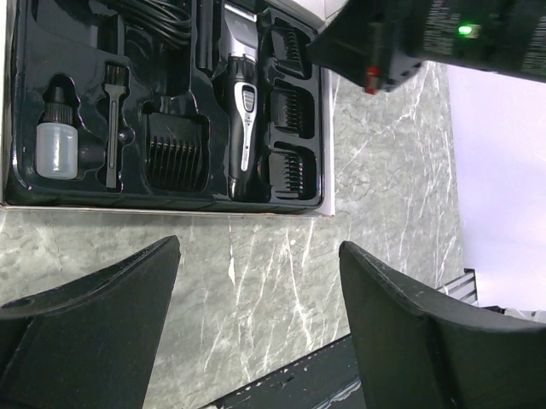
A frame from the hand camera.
<question>In image pixels, stepping by dx = x of the small bottle located at (55,132) minus x of the black-and-silver clipper located at (241,36) moves you which way, right or left?
a: left
b: right</question>
<answer>a</answer>
<question>In top-left-origin pixel coordinates, is the y of the black-and-silver clipper located at (241,36) minus the y of the small bottle located at (55,132) negative or positive?
a: positive
b: negative</question>
<answer>b</answer>
<question>Suppose the black-and-silver clipper located at (241,36) stays put and the small bottle located at (55,132) is blown away from it. Would the small bottle located at (55,132) drift to the right in the photo?
a: no
b: yes</question>
<answer>a</answer>
<question>Working up from the photo's lower edge, would the small bottle located at (55,132) be met sooner than the black-and-silver clipper located at (241,36)?
a: no
b: yes</question>
<answer>b</answer>
